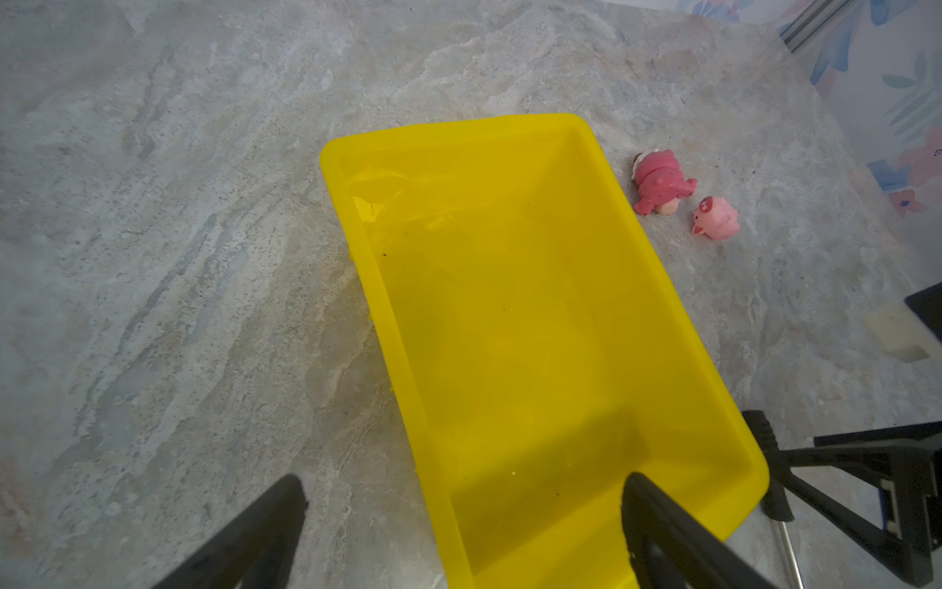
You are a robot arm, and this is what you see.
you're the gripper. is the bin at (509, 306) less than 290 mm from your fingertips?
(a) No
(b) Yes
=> b
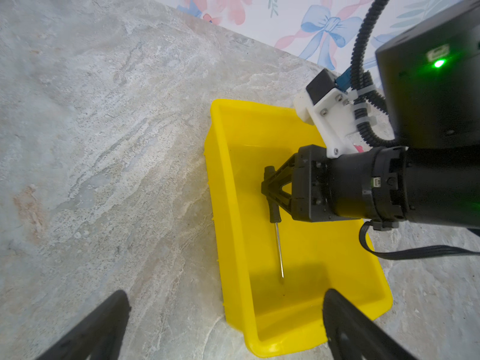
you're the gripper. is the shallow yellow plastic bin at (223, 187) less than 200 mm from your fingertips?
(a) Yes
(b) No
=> a
